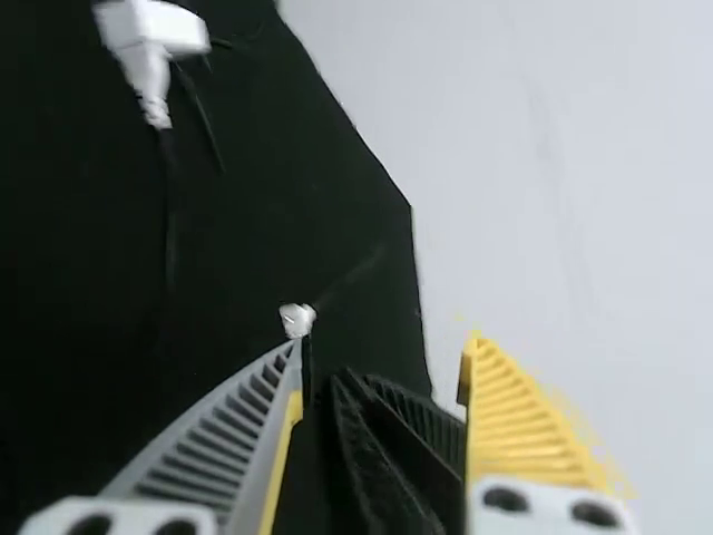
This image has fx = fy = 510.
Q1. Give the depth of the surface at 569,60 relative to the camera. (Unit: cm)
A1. The camera sees the surface at 569,60 at a depth of 70.1 centimeters.

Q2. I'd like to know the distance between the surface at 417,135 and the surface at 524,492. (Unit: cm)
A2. In the real scene, the surface at 417,135 and the surface at 524,492 are separated by 72.0 centimeters, point to point.

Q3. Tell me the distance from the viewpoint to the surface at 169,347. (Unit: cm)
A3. The depth of the surface at 169,347 is 25.0 centimeters.

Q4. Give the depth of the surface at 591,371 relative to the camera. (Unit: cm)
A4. Seen from the camera, the surface at 591,371 lies at a depth of 63.2 centimeters.

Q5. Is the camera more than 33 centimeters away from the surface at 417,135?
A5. Yes

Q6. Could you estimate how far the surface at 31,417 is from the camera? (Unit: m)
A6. The depth of the surface at 31,417 is 0.190 meters.

